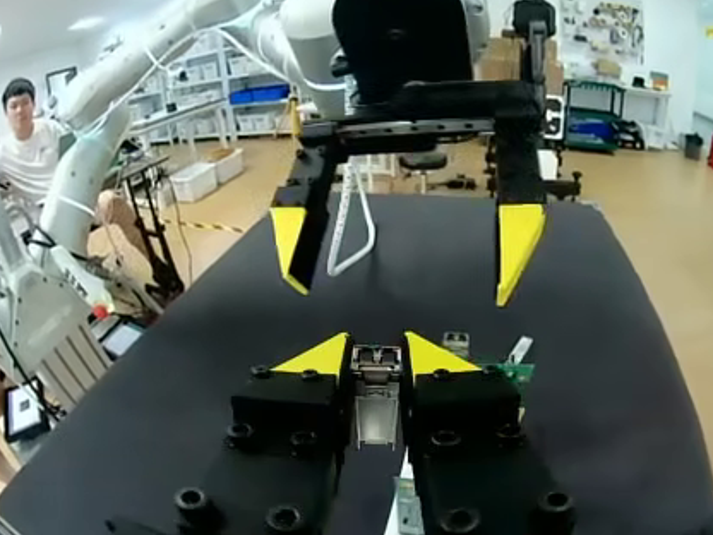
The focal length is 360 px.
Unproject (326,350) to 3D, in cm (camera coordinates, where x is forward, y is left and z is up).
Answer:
(10.4, 0.9, -2.4)

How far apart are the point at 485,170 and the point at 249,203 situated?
1.947 m

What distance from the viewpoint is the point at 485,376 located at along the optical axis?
0.279ft

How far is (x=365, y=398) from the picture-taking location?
0.106 metres

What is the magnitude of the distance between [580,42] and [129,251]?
16.150 ft

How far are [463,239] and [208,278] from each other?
0.420 meters

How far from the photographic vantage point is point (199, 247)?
2.245m

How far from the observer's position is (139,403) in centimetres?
34.3

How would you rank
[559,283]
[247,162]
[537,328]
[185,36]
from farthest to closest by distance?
[247,162]
[185,36]
[559,283]
[537,328]

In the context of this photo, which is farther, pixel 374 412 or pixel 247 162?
pixel 247 162

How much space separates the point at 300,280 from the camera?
0.168 metres

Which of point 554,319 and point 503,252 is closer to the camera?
point 503,252

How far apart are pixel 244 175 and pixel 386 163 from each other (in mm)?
1420

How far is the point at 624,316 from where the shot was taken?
37.0cm

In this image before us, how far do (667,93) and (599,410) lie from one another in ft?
15.599

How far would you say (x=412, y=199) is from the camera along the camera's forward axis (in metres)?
0.729

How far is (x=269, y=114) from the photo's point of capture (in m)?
4.408

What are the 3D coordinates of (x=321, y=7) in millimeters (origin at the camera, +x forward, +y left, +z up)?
(281, 40, 245)

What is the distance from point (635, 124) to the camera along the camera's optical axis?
9.897 feet

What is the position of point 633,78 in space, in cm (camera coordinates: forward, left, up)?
(292.8, -329.1, 212.5)

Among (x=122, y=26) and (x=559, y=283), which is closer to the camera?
(x=559, y=283)

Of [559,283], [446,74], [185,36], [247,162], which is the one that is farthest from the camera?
[247,162]

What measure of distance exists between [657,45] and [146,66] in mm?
4980
